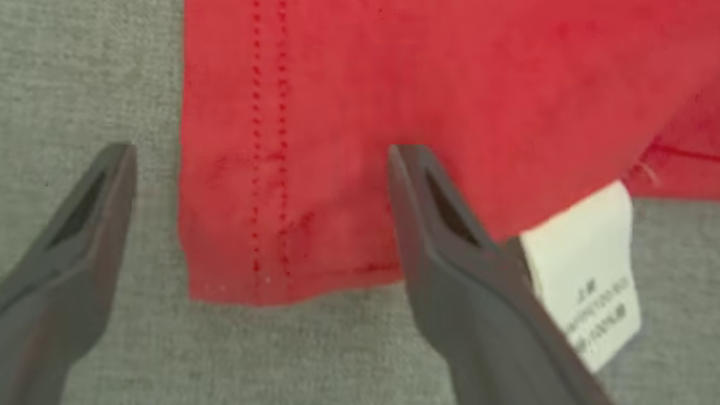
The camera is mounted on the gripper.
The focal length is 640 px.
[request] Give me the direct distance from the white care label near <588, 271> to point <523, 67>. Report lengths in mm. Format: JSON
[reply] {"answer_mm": 38}
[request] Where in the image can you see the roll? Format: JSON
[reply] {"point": null}
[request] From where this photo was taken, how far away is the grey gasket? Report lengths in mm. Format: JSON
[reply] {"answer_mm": null}
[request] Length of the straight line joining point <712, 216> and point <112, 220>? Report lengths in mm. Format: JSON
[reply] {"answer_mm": 110}
